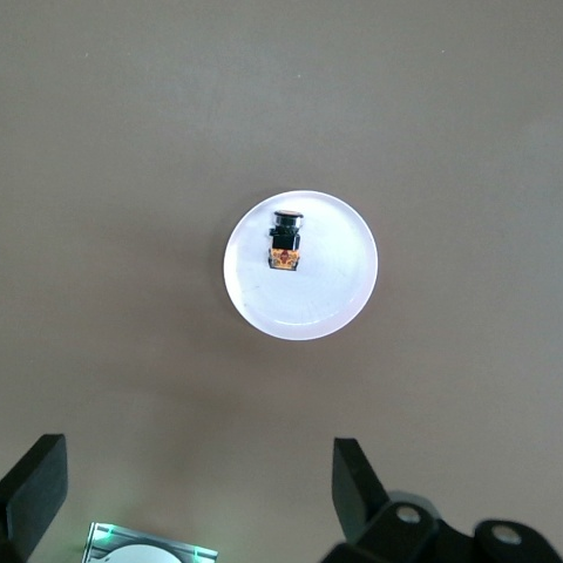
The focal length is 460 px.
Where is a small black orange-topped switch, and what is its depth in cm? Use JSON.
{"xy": [284, 246], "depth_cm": 52.9}
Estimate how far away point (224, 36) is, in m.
0.499
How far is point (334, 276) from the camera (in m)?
0.562
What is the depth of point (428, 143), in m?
0.523
